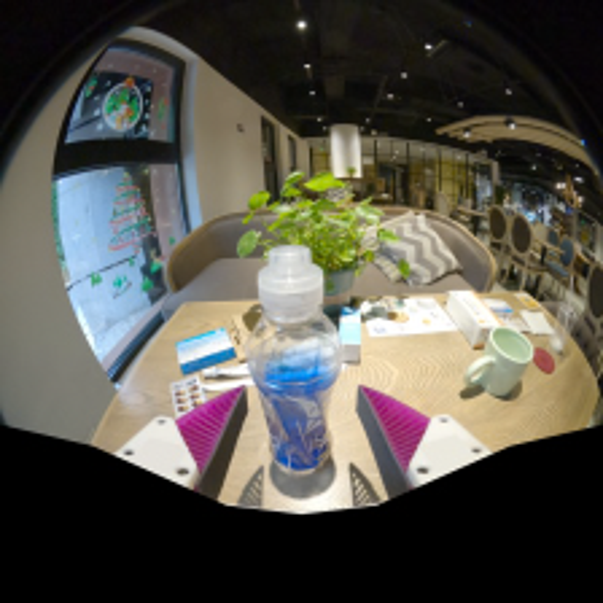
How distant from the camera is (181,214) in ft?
4.96

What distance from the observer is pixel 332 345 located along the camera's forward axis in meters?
0.15

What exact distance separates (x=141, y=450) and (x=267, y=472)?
0.21 meters

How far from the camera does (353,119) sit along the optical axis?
4.10 metres

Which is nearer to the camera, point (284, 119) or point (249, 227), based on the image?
point (249, 227)

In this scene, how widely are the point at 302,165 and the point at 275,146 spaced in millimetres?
1902

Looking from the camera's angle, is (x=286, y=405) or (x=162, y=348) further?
(x=162, y=348)

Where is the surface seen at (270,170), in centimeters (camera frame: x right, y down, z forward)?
(-59.2, -236.0, 380.8)

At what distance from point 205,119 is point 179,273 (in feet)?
4.58

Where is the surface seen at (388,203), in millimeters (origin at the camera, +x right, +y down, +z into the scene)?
(1939, -2187, 4739)

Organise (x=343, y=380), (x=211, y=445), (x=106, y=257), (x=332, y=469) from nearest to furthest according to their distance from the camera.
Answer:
1. (x=211, y=445)
2. (x=332, y=469)
3. (x=343, y=380)
4. (x=106, y=257)

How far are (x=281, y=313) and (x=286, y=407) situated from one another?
0.230ft

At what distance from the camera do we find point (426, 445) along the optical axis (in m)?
0.07

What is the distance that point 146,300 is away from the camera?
1.16 meters

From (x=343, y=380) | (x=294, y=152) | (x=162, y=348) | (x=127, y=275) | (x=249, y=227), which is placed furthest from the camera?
(x=294, y=152)

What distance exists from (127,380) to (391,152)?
6.79 m

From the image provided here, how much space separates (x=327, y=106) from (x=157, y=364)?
17.979 feet

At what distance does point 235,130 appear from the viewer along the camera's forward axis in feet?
6.55

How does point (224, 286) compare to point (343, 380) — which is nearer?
point (343, 380)

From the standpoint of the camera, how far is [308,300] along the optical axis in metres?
0.14

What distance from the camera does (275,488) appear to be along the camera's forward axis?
0.645 ft

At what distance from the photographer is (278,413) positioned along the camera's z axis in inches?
6.39

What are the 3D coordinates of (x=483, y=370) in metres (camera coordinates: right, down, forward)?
(0.290, 0.113, 0.280)
